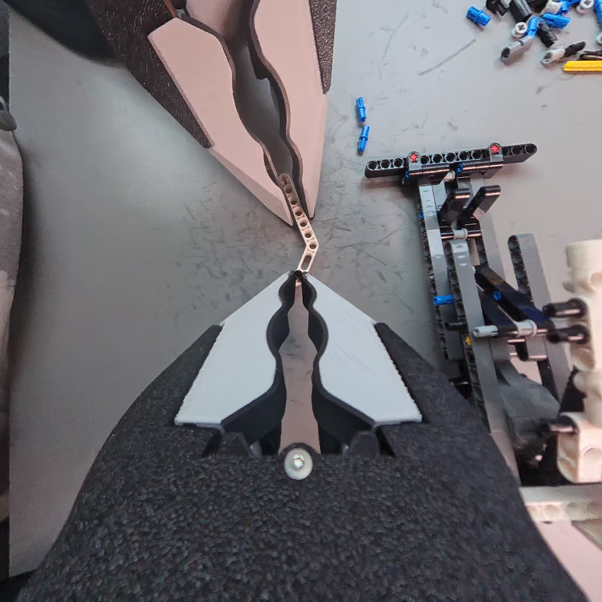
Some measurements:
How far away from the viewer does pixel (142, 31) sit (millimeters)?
96 millimeters
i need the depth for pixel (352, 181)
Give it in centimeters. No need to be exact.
17 centimeters
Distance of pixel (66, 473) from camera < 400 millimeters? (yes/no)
yes
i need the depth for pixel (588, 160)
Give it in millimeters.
164 millimeters
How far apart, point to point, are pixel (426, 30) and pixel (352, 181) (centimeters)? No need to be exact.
12 centimeters
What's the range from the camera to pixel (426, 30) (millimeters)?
173 millimeters
